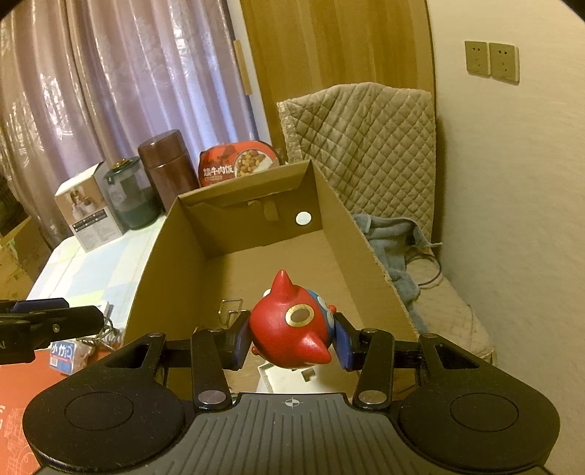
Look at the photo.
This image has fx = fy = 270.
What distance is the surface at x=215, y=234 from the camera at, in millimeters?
432 mm

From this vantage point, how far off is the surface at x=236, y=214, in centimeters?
41.6 cm

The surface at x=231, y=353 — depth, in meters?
0.091 m

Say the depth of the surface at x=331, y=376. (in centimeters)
25.1 cm

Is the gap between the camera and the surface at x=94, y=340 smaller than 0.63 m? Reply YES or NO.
YES

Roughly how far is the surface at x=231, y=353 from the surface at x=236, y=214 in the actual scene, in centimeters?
34.5 cm

